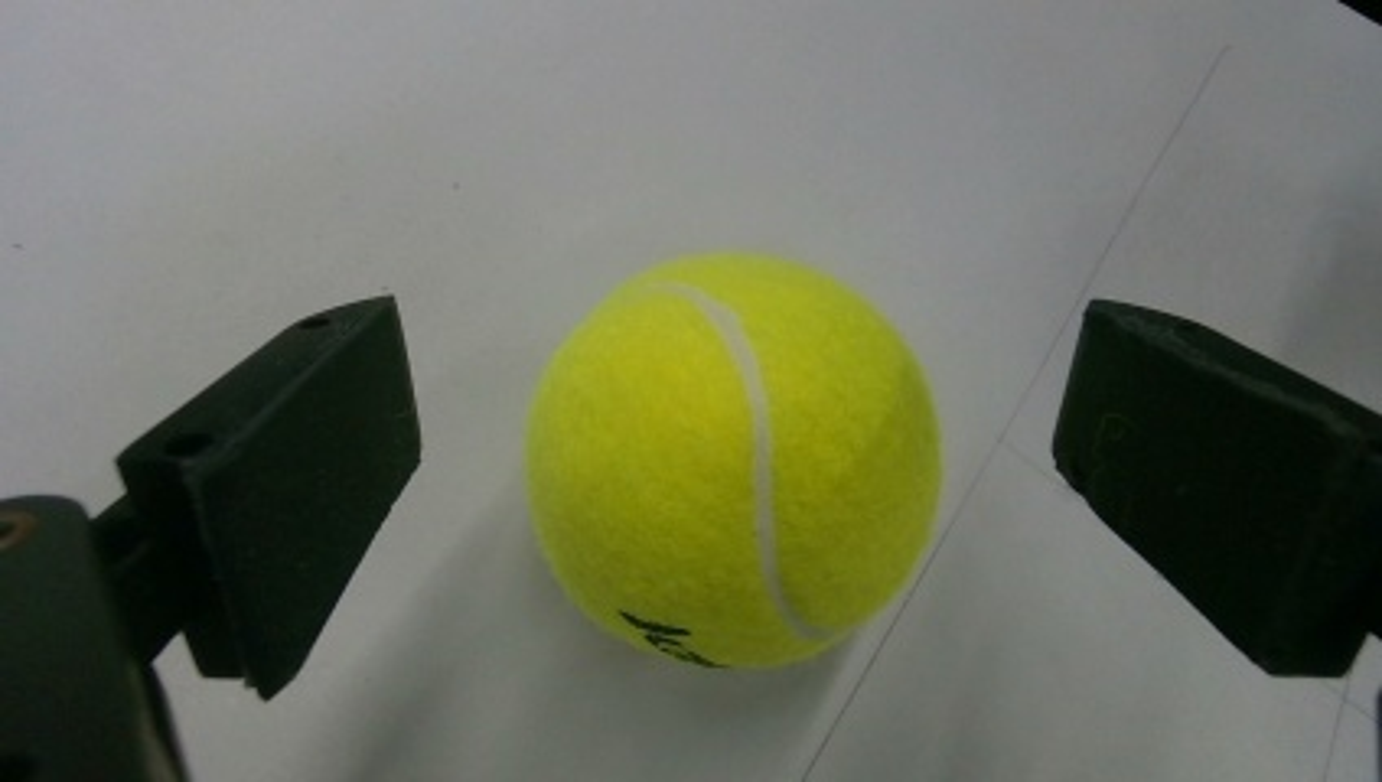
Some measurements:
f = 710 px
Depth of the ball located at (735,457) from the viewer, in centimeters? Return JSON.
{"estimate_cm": 8.6}

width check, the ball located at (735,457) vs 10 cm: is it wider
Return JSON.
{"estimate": false}

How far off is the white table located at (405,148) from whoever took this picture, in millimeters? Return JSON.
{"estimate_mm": 167}

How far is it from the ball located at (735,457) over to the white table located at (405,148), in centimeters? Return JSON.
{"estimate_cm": 12.8}

